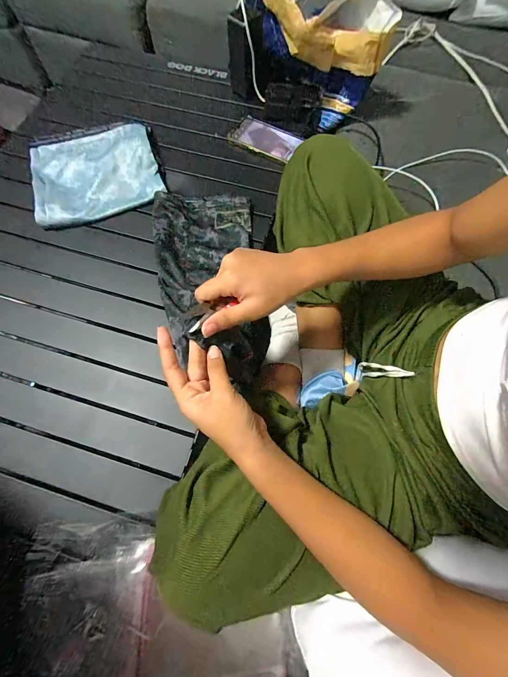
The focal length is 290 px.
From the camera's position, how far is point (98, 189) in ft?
1.818

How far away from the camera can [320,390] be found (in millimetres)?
438

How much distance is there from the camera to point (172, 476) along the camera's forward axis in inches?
15.80

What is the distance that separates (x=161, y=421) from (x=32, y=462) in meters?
0.176

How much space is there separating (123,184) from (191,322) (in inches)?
17.13

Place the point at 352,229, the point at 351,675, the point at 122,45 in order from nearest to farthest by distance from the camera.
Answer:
1. the point at 351,675
2. the point at 352,229
3. the point at 122,45

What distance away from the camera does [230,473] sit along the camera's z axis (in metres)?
0.308

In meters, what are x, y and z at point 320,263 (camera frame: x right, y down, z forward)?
(0.070, -0.079, 0.310)

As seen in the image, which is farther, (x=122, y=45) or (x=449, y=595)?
(x=122, y=45)

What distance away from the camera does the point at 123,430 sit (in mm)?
416

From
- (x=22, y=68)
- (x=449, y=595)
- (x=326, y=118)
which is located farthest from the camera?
(x=22, y=68)

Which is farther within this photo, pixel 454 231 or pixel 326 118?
pixel 326 118

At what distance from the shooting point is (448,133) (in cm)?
70.8

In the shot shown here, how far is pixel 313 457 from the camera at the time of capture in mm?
333

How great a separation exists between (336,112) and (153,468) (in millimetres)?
807

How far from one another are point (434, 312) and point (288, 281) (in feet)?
0.793

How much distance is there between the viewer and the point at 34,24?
1.067 metres

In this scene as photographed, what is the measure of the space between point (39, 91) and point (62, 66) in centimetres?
20.8

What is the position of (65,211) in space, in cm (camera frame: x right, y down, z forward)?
(-34.0, -22.9, 53.0)

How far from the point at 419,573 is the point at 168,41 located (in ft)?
4.806

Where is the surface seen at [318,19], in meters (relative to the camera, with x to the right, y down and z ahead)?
(0.131, -0.650, 0.598)

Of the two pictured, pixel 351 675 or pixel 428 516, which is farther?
pixel 428 516

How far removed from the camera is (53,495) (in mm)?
383
